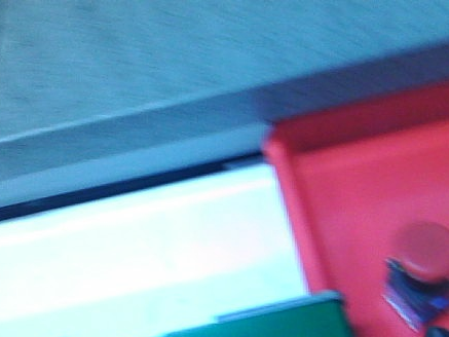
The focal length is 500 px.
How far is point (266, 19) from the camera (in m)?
0.415
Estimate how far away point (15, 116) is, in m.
0.390
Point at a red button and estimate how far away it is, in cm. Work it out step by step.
Pixel: (426, 247)
Edges: (427, 222), (427, 282)
Span in pixels = 282 - 222 = 60 px
True span ≈ 3.7 cm
Depth = focal length * true span / span in pixels = 500 * 3.7 / 60 = 30.8 cm
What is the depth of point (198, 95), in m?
0.376
